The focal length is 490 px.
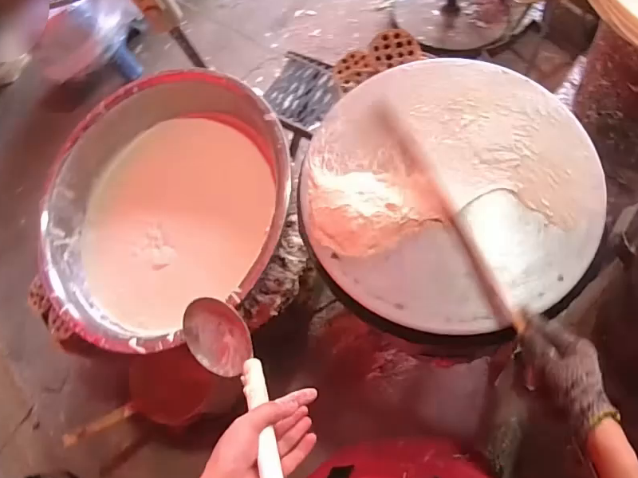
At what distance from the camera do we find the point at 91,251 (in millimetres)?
951

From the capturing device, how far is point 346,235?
1.882 feet

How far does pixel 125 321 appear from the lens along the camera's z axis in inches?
33.77

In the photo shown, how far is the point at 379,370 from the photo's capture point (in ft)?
4.283

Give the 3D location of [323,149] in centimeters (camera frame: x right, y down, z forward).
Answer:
(0.5, -11.7, 63.2)

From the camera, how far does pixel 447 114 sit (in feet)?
1.993

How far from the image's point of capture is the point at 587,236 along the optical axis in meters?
0.519

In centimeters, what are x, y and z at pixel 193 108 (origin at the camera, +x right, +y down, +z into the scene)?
(-23.6, -25.2, 88.9)

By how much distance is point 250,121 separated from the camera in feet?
2.763

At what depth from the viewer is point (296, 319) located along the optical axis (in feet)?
4.556

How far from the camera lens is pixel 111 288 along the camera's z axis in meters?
0.904

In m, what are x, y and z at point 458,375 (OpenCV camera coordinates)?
(0.378, 0.366, 1.256)
